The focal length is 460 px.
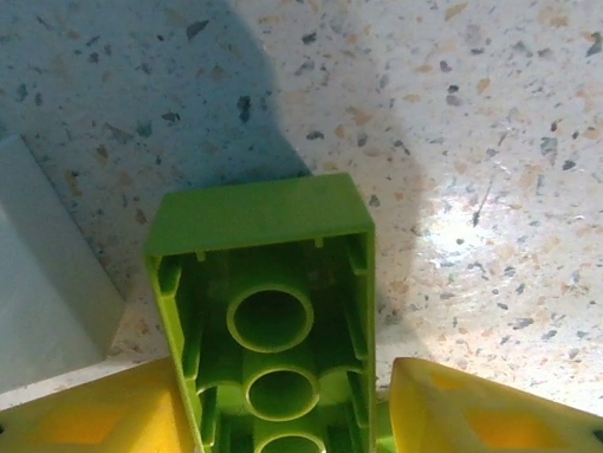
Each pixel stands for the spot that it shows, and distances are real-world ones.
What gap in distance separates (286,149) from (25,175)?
0.04 meters

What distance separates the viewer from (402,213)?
3.45 inches

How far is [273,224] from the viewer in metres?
0.06

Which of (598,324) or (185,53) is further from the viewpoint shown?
(598,324)

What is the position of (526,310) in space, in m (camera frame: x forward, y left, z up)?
(0.102, -0.049, -0.018)

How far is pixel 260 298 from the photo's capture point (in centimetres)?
7.5

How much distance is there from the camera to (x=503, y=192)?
0.287ft

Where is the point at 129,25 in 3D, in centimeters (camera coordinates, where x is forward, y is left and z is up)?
(6.7, 2.6, 3.0)

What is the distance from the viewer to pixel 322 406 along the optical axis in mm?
90

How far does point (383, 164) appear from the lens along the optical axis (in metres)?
0.08

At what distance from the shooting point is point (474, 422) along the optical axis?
0.227 ft

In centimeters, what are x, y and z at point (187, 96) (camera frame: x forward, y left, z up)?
(7.3, 1.9, 2.1)

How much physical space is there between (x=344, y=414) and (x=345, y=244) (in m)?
0.04

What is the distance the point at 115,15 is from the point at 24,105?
0.02 metres

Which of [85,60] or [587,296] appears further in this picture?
[587,296]

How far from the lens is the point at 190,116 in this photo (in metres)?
0.07

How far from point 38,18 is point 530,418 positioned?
9.3 centimetres

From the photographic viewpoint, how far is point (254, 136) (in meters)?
0.08

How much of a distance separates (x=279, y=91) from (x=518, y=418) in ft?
0.20

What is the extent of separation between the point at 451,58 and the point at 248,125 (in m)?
0.04

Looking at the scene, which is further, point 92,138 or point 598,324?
point 598,324
